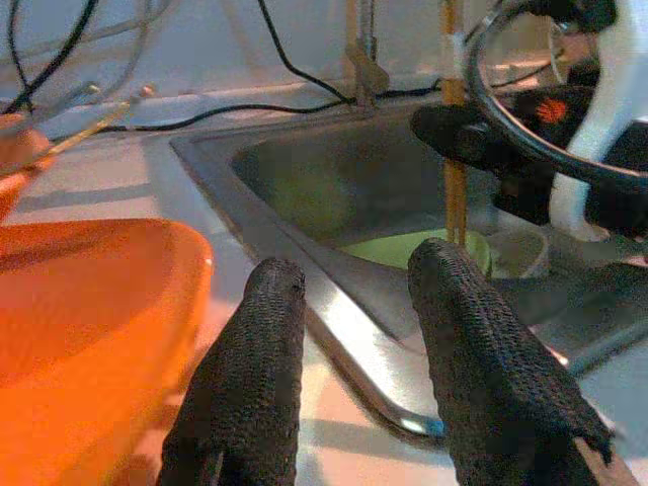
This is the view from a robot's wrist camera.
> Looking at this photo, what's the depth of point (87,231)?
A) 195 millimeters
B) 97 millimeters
A
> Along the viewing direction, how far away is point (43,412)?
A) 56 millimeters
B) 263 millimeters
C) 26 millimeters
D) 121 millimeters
D
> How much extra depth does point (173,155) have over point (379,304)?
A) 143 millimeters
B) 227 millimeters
B
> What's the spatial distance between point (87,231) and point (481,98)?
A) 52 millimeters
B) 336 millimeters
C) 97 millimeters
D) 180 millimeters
D
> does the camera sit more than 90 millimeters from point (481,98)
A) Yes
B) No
A
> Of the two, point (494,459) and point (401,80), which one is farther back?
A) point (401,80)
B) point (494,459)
A
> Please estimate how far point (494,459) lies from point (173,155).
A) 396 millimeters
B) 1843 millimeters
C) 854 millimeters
A
